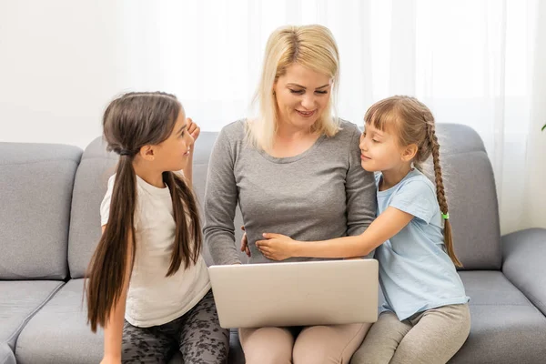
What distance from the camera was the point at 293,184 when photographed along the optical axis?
1.82m

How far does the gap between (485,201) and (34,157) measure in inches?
61.3

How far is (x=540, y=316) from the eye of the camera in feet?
6.17

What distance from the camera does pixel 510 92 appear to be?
2.58 meters

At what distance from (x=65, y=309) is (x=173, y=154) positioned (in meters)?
0.67

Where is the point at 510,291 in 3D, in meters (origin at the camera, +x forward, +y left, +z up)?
(2.08, -0.72, -0.33)

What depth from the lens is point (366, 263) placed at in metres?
1.48

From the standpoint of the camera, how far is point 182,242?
5.68 ft

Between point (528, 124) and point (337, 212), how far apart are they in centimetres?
115

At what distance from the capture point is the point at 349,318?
1633 mm

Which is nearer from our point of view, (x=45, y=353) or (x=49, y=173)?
(x=45, y=353)

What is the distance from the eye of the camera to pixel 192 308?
5.94ft

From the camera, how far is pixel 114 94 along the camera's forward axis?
262cm

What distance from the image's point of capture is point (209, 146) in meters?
2.41

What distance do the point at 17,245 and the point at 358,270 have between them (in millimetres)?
1316

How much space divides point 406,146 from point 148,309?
2.54 feet

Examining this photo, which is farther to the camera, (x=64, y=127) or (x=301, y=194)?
(x=64, y=127)

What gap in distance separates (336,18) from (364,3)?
4.5 inches

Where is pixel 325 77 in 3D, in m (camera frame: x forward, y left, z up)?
(1.75, -0.13, 0.26)

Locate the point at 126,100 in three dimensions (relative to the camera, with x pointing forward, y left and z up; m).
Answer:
(1.66, 0.35, 0.20)

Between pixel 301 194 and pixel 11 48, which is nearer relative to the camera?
pixel 301 194
